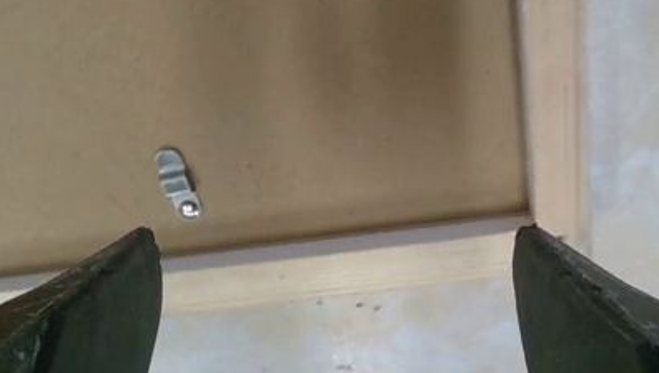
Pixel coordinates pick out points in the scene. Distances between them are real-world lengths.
The distance of the spot at (x=260, y=272) from the spot at (x=623, y=322) is about 147 millimetres.
The estimated depth of the spot at (x=456, y=325) from the camera is 235 millimetres.
The distance between the lens and the spot at (x=303, y=342) is 241 millimetres.
Seen from the camera, the spot at (x=599, y=135) lies at a depth of 201 millimetres.
Along the camera's viewing axis, the spot at (x=476, y=57) is 189 millimetres out.
